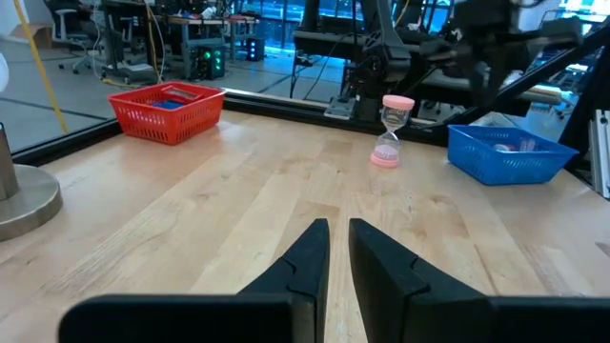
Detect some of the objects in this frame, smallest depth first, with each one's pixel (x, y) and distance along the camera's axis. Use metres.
1. round metal stand: [30, 196]; 0.270 m
2. red plastic basket: [170, 112]; 0.414 m
3. blue plastic basket: [471, 150]; 0.450 m
4. office chair: [60, 34]; 3.611 m
5. black computer tower: [214, 55]; 4.177 m
6. black computer tower: [255, 47]; 4.854 m

